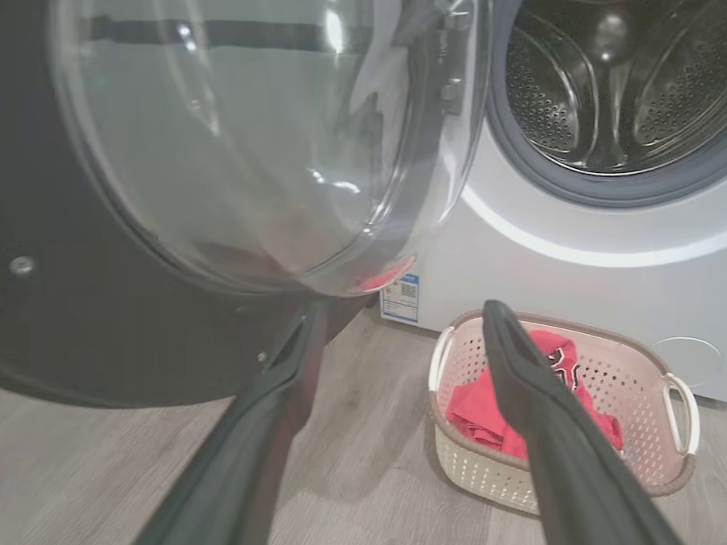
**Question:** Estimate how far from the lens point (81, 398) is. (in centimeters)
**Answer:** 23.1 centimeters

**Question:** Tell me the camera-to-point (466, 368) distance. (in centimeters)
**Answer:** 58.9 centimeters

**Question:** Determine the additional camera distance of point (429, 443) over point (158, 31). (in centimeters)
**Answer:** 36.8 centimeters

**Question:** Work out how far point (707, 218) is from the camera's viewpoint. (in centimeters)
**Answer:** 43.6 centimeters

